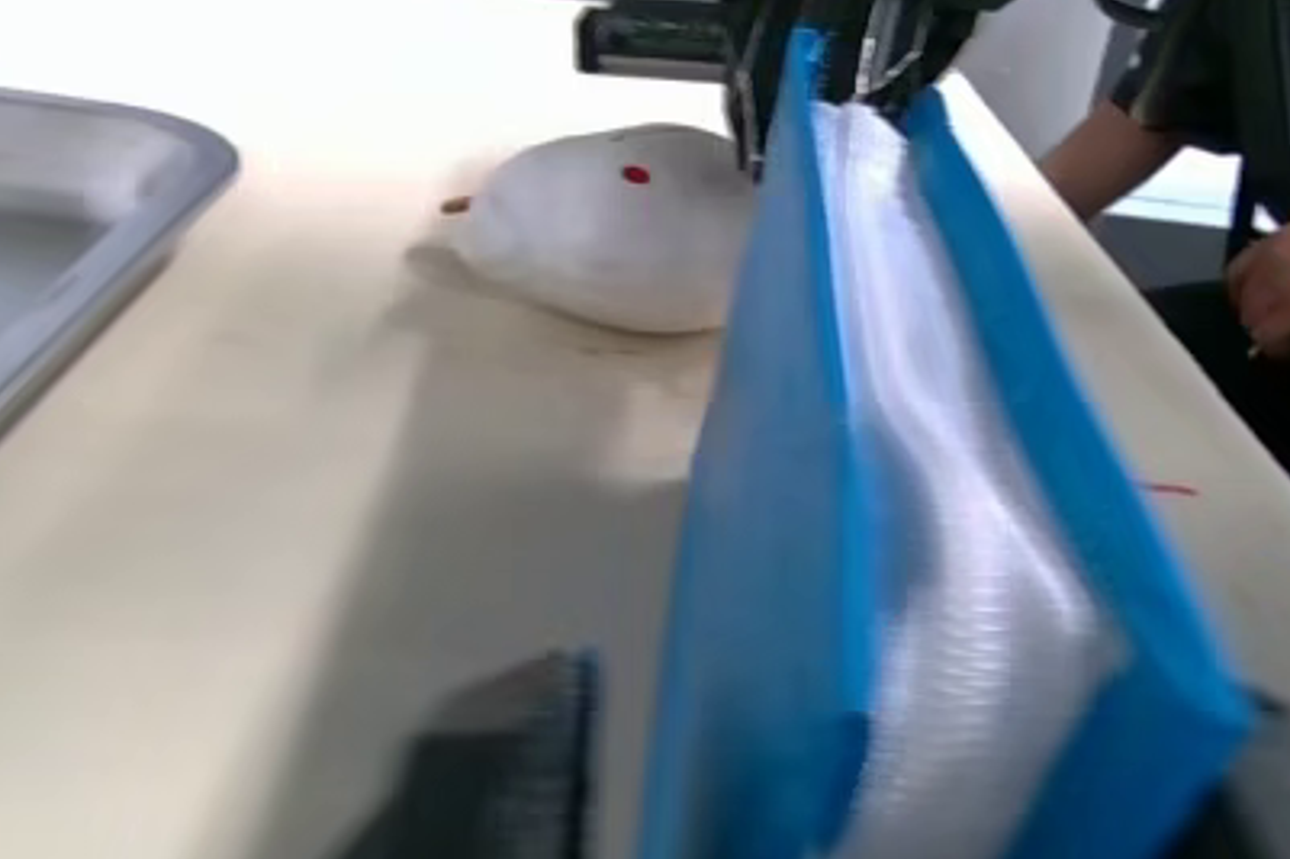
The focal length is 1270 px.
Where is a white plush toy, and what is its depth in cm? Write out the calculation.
Location: (606, 226)
Edge pixels: (575, 318), (622, 130)
Apparent size = √((622 - 575)² + (318 - 130)²) = 194 px
Physical size ≈ 4.4 cm
Distance from the camera = focal length × physical size / apparent size = 1270 × 4.4 / 194 = 28.8 cm
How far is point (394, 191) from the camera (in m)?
0.37
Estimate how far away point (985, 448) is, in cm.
9.2
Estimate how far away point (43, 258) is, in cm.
29.7
